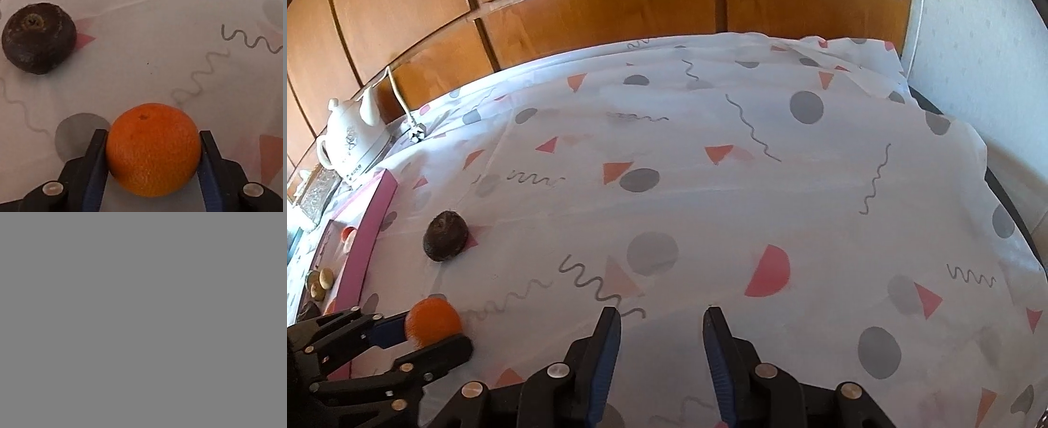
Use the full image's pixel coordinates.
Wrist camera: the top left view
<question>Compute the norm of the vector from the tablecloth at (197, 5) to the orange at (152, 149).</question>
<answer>roughly 12.3 cm</answer>
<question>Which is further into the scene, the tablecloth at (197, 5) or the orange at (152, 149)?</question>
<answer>the tablecloth</answer>
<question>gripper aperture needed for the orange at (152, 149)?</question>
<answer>roughly 3.7 cm</answer>
